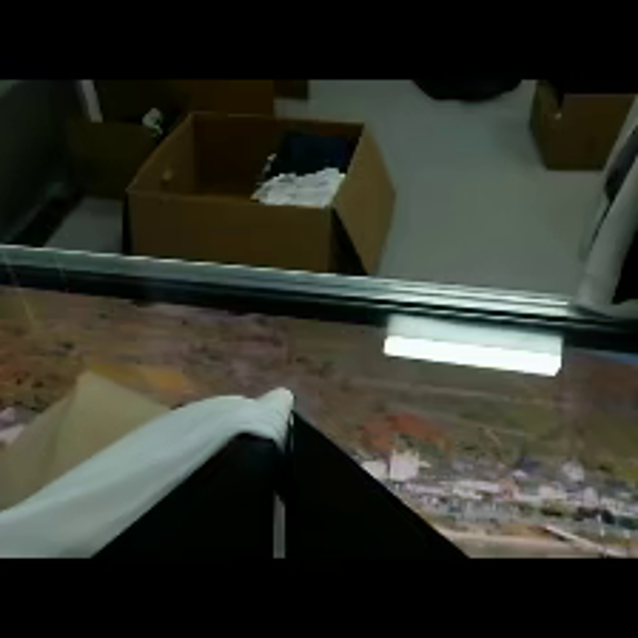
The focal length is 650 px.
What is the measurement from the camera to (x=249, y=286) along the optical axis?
1103 mm

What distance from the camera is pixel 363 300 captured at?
3.499ft
